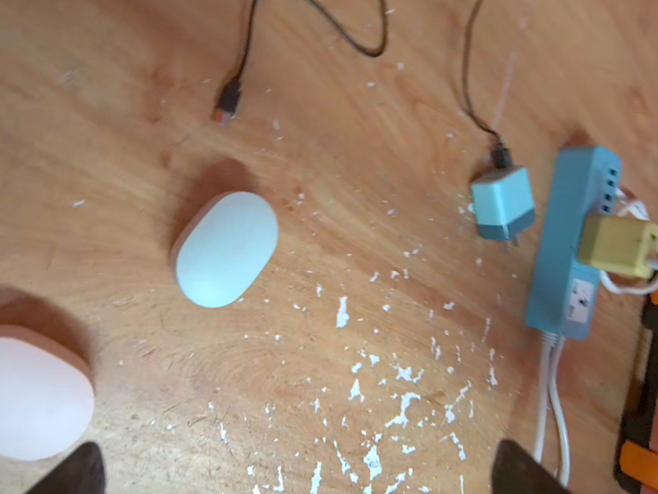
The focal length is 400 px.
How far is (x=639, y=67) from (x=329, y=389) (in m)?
0.47

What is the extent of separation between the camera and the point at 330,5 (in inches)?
9.47

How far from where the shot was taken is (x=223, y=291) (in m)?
0.20

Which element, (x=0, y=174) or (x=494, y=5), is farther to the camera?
(x=494, y=5)

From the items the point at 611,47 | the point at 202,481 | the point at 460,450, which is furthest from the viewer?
the point at 611,47

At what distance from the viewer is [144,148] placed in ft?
0.63

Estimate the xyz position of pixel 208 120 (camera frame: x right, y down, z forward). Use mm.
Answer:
(-65, -63, 208)

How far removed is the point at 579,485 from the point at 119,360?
0.50 meters

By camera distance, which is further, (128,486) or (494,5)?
(494,5)

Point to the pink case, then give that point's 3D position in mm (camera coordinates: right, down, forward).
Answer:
(11, 390), at (-130, 55, 154)

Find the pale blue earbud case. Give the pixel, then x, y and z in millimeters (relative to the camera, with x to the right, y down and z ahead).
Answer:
(225, 248), at (-51, 0, 193)

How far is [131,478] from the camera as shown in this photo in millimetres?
205

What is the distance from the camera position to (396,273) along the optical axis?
0.29 metres

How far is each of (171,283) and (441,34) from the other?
0.24 m

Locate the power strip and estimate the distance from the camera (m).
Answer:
[568, 242], 0.367 m

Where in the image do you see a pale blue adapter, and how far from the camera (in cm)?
(504,205), 30.9 cm

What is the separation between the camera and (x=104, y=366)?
0.633 feet

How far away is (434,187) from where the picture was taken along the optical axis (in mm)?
304

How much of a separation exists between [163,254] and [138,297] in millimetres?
24

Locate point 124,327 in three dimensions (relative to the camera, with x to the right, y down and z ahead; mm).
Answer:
(-104, 38, 196)

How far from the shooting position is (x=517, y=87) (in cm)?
34.6
